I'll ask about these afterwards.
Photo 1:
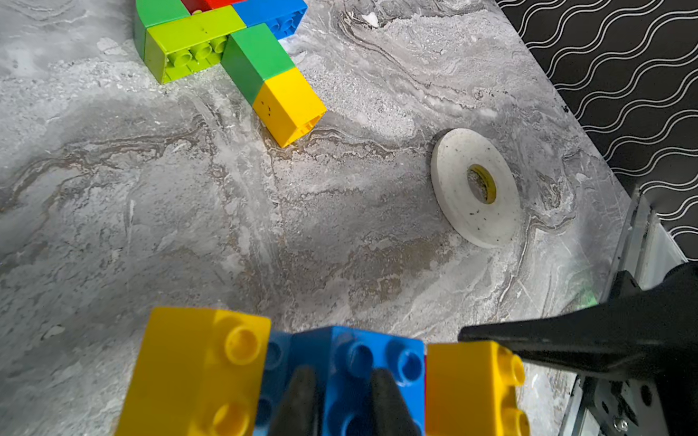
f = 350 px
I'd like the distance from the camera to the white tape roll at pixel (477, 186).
37.1cm
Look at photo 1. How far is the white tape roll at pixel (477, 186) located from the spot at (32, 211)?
35.3cm
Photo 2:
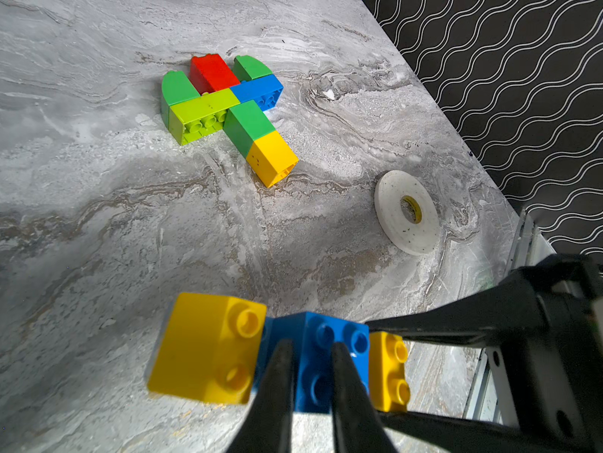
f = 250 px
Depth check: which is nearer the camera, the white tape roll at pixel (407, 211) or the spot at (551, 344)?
The spot at (551, 344)
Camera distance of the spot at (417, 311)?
31.1cm
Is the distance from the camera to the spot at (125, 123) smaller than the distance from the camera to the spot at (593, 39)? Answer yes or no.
Yes
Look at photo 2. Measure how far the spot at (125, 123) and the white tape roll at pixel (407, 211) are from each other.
34.7cm
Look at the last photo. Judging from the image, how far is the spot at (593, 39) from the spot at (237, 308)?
65.3cm
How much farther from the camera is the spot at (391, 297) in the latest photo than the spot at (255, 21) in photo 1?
5.1cm
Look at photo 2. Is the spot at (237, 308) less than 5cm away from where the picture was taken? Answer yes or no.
No
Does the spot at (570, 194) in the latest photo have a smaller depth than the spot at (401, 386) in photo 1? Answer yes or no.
No
